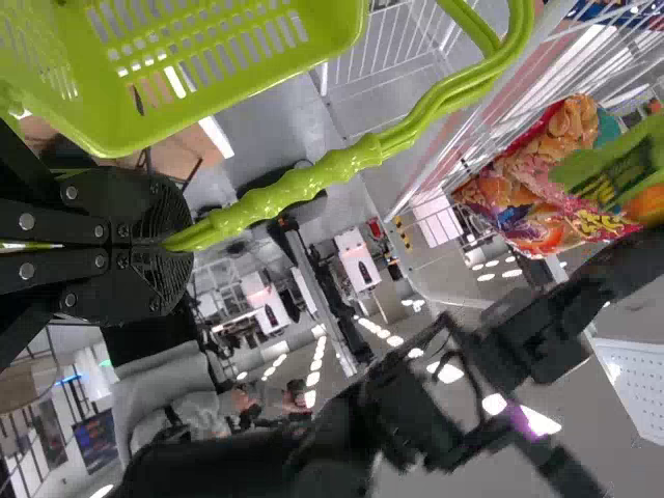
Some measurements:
Straight-line distance, the spot at pixel (x=301, y=176) to the spot at pixel (x=214, y=100), in m? A rough figure will do. -> About 0.18 m, straight-line.
Which is closer: the spot at pixel (x=412, y=132), the spot at pixel (x=214, y=100)? -> the spot at pixel (x=412, y=132)
What's the z-distance of the spot at pixel (x=371, y=146) from the camera, in m? A rough figure will do. -> About 0.18 m from the camera.
Ranking the spot at pixel (x=174, y=23) and the spot at pixel (x=301, y=176) by distance from the camera, which comes out farther? -> The spot at pixel (x=174, y=23) is deeper.
What is the distance between the camera and the spot at pixel (x=254, y=78), in m? A rough figure will do. -> Its depth is about 0.32 m.
Tell me how far it is between the spot at pixel (x=242, y=82) and the spot at pixel (x=254, y=78). Measure in m. A rough figure will do. -> Straight line: 0.01 m.
How far back from the lens is the spot at pixel (x=242, y=82), in m? A rough figure will do. -> The camera is 0.32 m from the spot at pixel (x=242, y=82).
